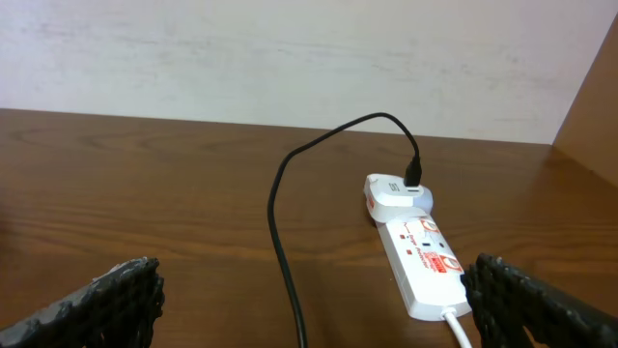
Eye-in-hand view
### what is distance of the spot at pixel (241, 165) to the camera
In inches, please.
19.3

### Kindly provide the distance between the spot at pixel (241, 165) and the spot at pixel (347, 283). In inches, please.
10.3

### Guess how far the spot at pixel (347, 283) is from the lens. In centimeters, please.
30.6

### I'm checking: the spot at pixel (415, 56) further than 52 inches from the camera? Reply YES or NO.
NO

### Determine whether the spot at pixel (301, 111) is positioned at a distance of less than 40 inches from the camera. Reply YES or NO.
YES

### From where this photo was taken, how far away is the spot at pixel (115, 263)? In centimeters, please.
30.9

